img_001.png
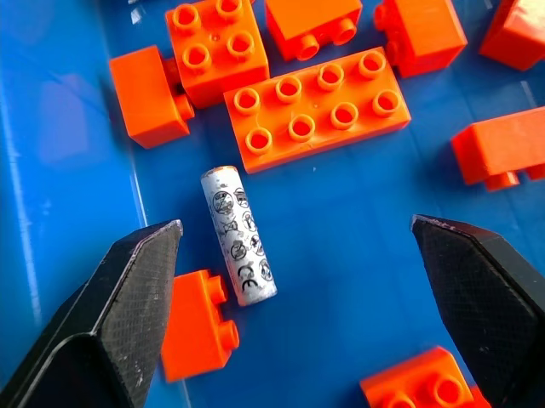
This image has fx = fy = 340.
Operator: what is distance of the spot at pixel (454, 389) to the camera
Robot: About 0.098m.
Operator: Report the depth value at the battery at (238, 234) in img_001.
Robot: About 0.110m.
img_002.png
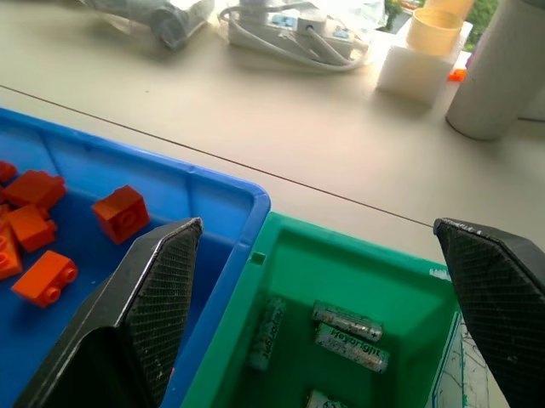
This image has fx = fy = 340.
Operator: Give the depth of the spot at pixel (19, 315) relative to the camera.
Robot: About 0.208m.
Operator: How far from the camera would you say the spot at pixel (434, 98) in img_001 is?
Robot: About 0.127m.
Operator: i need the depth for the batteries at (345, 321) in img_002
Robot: About 0.207m.
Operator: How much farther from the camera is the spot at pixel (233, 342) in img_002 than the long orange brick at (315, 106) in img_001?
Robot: 0.029m.
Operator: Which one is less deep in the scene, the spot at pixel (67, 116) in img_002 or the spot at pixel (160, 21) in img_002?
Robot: The spot at pixel (67, 116) in img_002.
